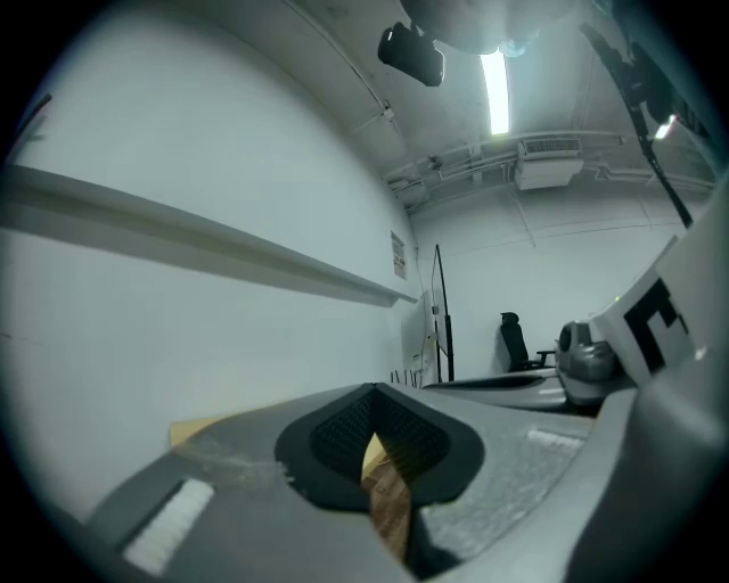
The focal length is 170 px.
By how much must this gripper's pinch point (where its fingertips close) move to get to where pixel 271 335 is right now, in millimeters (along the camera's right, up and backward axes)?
(-475, -151, -662)

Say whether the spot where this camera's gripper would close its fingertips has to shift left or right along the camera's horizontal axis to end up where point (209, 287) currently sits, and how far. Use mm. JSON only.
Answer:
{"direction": "left", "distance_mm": 657}

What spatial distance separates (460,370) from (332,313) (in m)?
1.799

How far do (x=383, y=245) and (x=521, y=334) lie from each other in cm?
183.9

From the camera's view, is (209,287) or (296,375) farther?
(296,375)

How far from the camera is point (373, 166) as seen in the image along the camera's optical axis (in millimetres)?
1886

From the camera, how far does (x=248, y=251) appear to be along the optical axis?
0.733m

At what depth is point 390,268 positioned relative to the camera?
1744 mm

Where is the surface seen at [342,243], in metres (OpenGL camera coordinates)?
(-0.165, 0.345, -1.131)

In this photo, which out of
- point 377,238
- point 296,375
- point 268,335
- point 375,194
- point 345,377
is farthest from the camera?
point 375,194

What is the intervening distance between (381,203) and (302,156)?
114.4 cm

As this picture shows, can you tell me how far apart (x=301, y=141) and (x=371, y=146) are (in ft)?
3.703

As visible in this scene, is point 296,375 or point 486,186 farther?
point 486,186

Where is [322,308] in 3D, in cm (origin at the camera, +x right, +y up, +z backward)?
(-28.5, -9.3, -109.8)

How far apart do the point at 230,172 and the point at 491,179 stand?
123.91 inches

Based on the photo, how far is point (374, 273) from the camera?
56.65 inches

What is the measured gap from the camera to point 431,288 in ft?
7.746

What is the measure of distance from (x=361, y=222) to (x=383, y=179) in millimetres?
1214

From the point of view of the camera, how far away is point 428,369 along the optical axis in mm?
2169

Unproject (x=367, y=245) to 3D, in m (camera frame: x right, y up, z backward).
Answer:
(0.006, 0.409, -1.415)

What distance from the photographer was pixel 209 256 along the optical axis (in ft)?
1.871

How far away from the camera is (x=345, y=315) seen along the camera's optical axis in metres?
1.274

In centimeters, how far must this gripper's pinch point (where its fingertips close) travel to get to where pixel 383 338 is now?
163.7

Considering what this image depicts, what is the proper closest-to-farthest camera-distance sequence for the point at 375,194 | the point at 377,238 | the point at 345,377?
the point at 345,377 < the point at 377,238 < the point at 375,194

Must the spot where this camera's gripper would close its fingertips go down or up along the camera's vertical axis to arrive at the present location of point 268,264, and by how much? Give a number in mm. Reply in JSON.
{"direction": "up", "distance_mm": 205}

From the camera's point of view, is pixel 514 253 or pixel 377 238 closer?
pixel 377 238

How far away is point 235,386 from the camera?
0.571 metres
